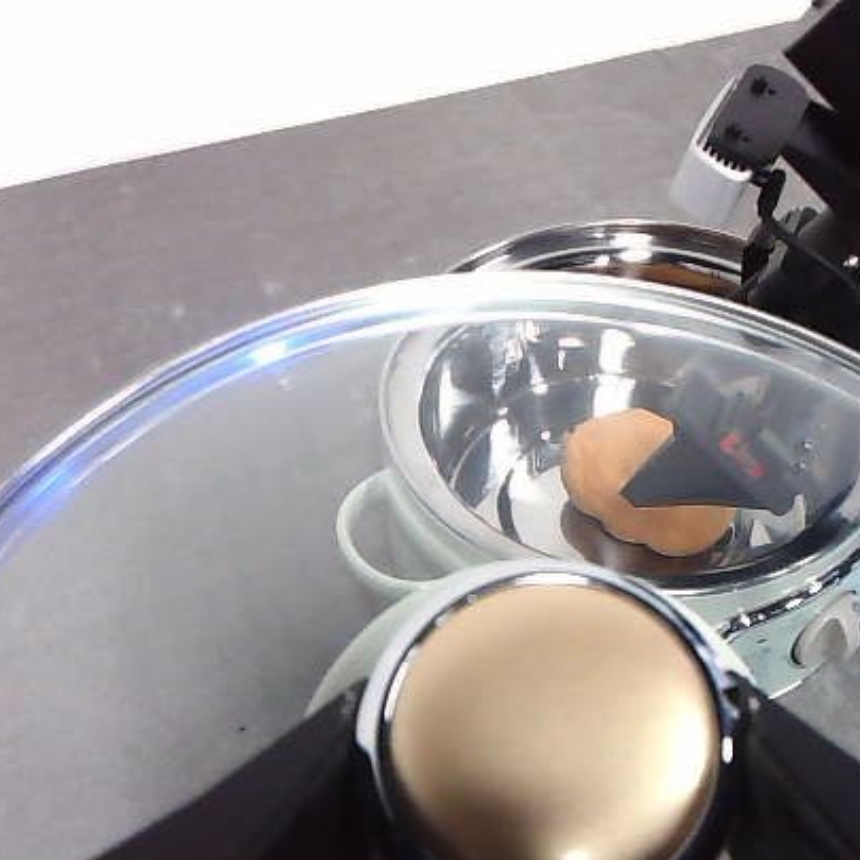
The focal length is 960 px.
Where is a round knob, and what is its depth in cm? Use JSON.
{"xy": [555, 733], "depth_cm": 10.4}
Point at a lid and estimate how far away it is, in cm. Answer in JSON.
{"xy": [147, 604], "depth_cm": 52.1}
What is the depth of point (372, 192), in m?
0.76
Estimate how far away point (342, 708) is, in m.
0.12
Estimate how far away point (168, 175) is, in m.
0.78
